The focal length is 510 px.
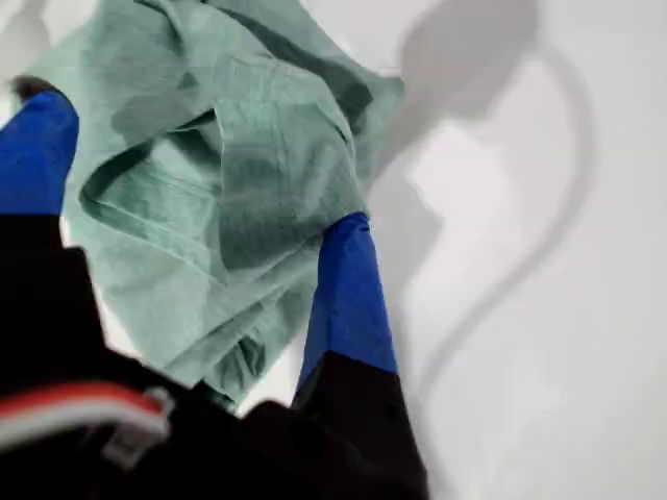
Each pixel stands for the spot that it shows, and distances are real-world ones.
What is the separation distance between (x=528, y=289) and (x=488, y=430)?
0.074m

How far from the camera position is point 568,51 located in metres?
0.221

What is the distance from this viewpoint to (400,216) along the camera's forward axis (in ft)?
0.834

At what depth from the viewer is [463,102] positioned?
237 mm

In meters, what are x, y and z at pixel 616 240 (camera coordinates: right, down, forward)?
(0.124, -0.004, 0.224)

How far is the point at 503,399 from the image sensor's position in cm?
24.9

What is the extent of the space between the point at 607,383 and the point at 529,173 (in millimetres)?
102

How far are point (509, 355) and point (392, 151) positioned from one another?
0.114 metres

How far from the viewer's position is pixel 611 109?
21.8cm

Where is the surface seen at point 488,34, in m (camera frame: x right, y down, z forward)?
(0.071, -0.096, 0.230)

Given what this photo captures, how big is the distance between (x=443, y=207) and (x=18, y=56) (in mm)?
279

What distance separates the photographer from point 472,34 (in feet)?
0.762

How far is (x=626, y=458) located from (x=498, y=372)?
0.216 ft

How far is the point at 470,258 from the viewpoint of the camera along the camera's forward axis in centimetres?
24.6

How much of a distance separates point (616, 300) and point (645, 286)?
1.3 centimetres

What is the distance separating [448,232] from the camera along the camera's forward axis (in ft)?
0.811

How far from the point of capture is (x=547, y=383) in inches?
9.52

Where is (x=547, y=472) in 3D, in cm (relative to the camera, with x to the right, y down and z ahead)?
(10.4, 10.7, 24.7)
